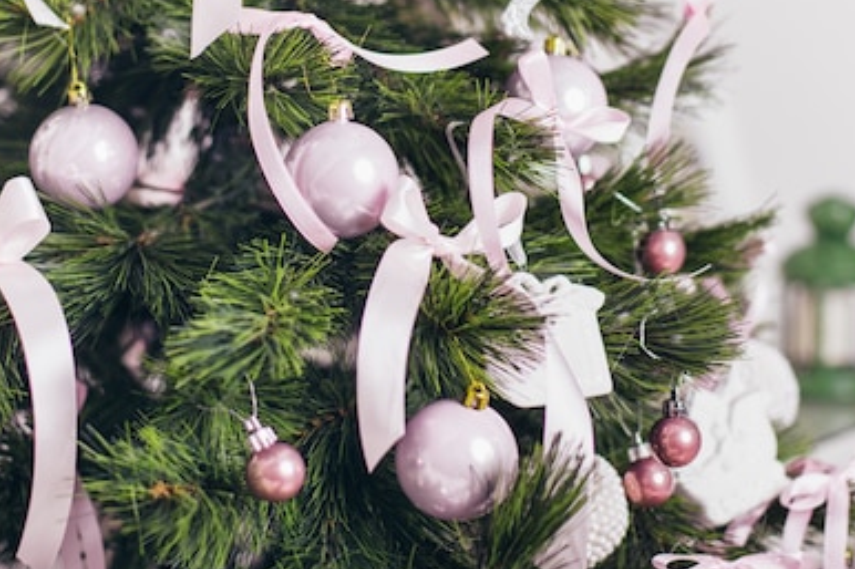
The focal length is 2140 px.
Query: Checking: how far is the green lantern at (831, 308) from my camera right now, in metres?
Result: The camera is separated from the green lantern at (831, 308) by 2.046 m.
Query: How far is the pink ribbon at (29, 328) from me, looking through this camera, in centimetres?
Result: The distance from the camera to the pink ribbon at (29, 328) is 103.6 cm.
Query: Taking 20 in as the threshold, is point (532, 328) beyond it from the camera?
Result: Yes
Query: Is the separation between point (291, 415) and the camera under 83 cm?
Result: No
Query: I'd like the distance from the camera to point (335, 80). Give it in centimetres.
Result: Measured from the camera, point (335, 80) is 110.1 cm away.
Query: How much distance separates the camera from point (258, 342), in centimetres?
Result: From the viewpoint of this photo, point (258, 342) is 101.5 cm away.
